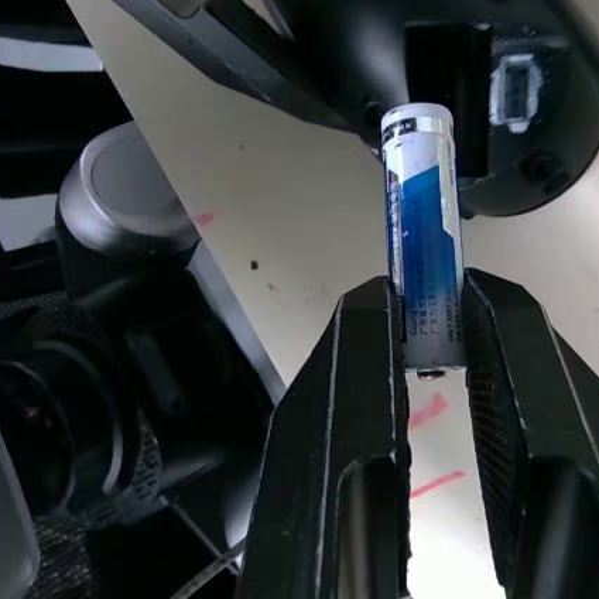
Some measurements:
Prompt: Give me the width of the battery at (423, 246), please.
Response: 1.2 centimetres

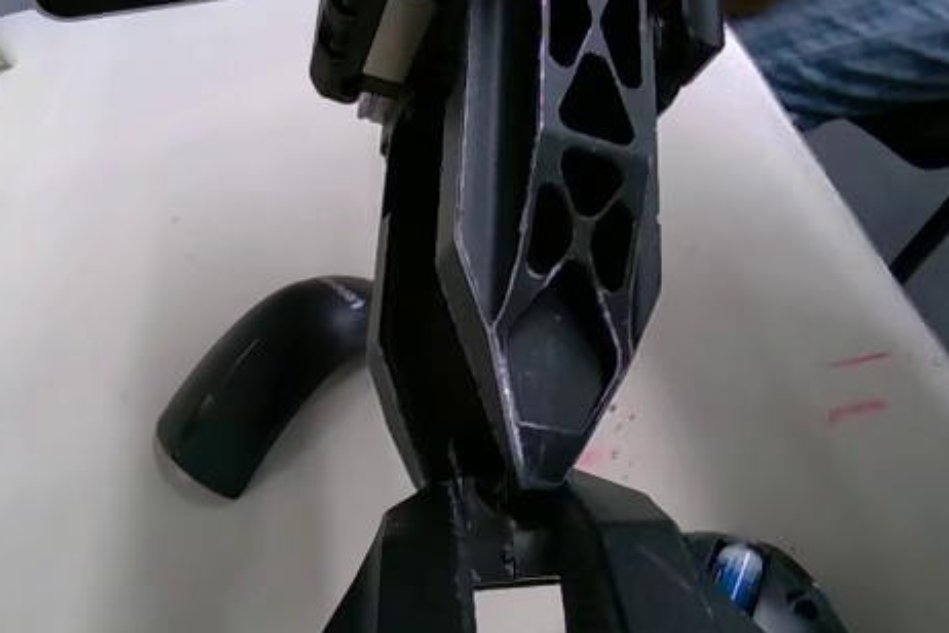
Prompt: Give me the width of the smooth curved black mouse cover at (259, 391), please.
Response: 4.1 centimetres

